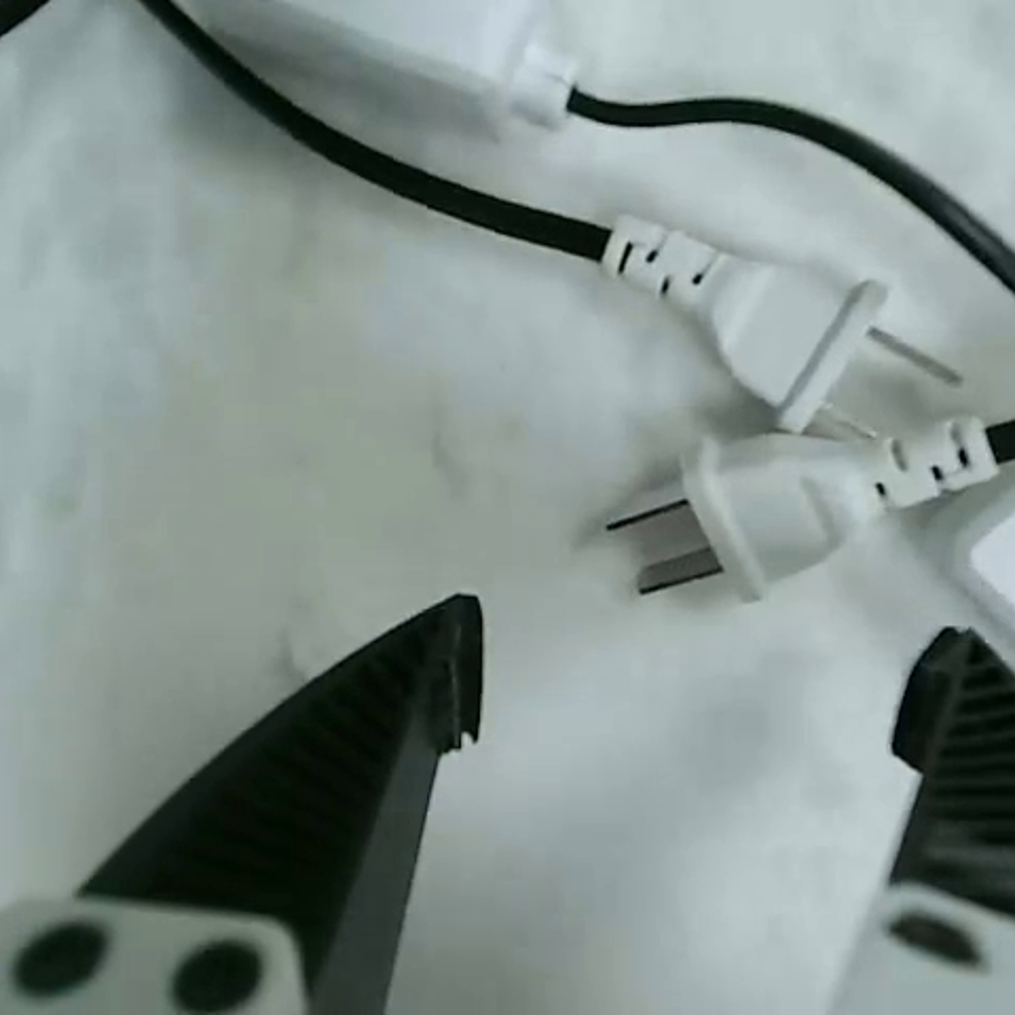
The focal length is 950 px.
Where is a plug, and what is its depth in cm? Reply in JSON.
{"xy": [774, 502], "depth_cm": 13.5}
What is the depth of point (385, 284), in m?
0.156
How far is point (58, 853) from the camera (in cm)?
17.9
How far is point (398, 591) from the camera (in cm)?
16.1
